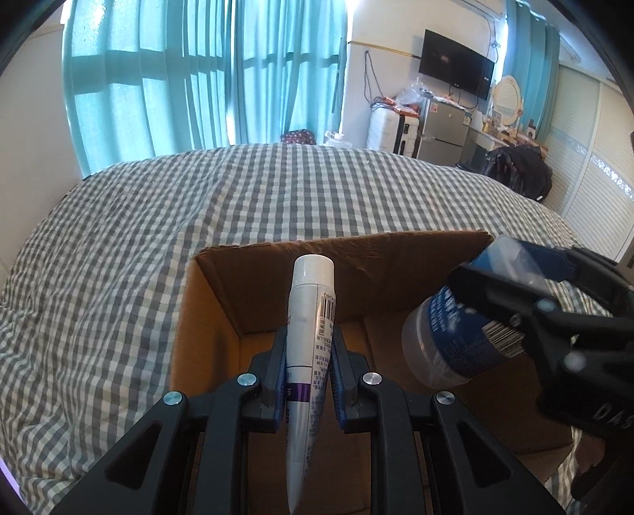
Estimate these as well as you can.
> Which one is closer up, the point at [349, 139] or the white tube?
The white tube.
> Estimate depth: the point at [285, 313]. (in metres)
0.187 metres.
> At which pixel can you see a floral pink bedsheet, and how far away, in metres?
Not in the image.
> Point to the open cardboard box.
[396, 254]
